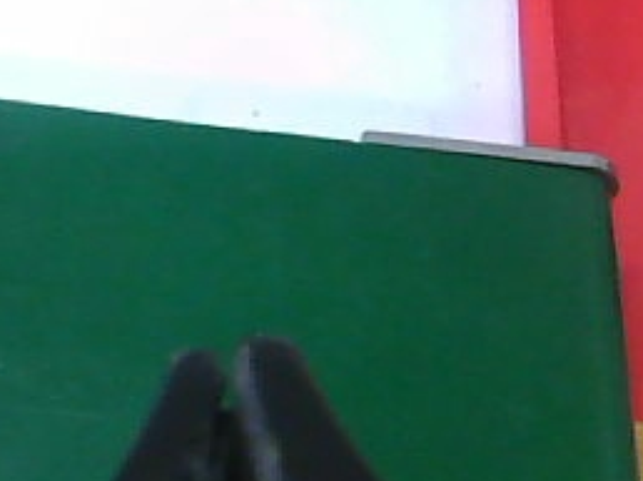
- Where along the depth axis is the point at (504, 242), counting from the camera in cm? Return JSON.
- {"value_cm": 36.5}
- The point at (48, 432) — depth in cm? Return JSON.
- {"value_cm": 31.9}
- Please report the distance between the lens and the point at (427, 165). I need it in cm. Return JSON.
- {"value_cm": 37.4}
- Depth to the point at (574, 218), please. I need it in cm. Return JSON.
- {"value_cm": 37.3}
